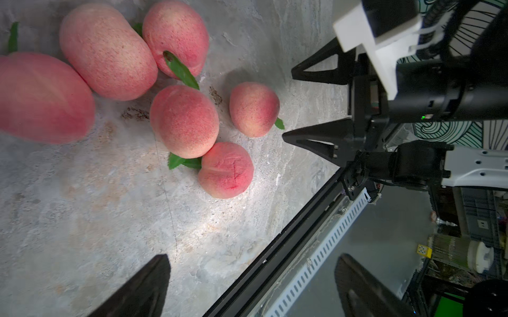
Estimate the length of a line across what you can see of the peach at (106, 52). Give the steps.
Actual span ≈ 6.4 cm
Edge pixels: (80, 75), (133, 30)
Span in pixels = √((133 - 80)² + (75 - 30)²) = 70 px
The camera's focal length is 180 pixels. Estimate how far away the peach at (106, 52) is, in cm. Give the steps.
Depth = focal length · actual span / span in pixels = 180 · 6.4 / 70 = 16.5 cm
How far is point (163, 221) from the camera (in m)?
0.250
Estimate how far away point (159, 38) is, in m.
0.191
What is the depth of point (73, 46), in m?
0.159
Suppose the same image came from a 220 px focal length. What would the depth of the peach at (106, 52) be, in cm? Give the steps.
Depth = focal length · actual span / span in pixels = 220 · 6.4 / 70 = 20.1 cm
